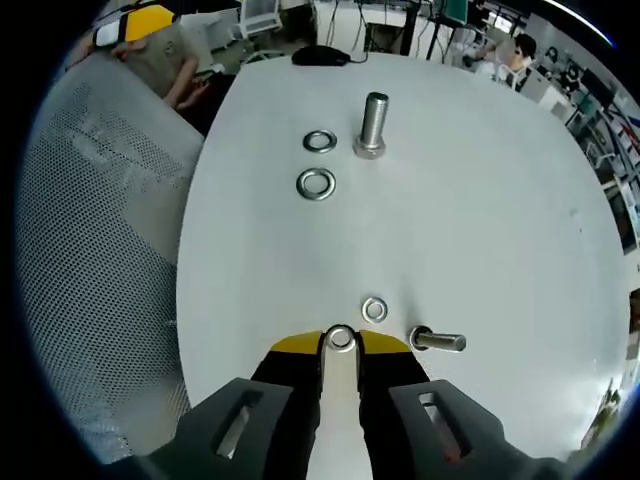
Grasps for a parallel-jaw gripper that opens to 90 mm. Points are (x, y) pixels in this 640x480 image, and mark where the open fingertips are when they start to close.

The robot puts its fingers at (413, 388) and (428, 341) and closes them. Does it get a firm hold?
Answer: No

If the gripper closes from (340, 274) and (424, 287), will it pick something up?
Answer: No

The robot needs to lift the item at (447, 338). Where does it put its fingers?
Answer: [[429, 364], [441, 316]]

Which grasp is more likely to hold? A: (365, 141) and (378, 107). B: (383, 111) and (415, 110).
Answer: A

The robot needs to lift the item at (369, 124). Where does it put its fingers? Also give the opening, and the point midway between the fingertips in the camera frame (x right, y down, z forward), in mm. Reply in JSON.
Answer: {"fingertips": [[345, 124], [398, 122]], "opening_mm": 52, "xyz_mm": [34, -104, 168]}

